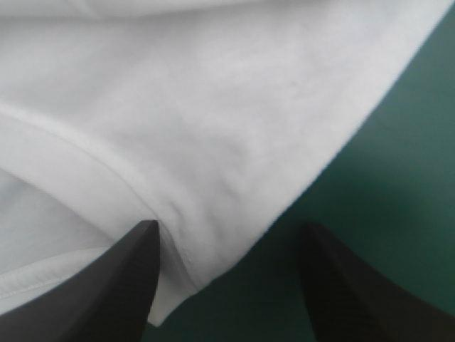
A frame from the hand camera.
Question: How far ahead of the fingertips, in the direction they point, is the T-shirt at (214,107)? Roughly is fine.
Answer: Around 1 cm to go.

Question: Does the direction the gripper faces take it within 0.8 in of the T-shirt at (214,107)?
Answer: No

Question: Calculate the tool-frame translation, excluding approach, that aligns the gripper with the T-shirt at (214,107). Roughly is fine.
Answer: You'd move 1 cm to the left and 5 cm up.

